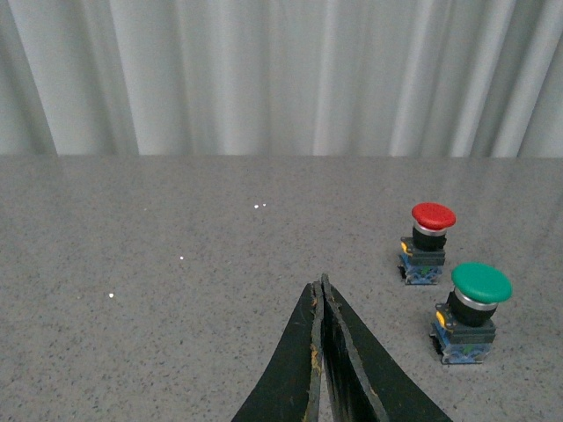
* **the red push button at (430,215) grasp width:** 0.037m.
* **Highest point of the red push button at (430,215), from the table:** 0.077m.
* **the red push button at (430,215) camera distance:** 0.312m.
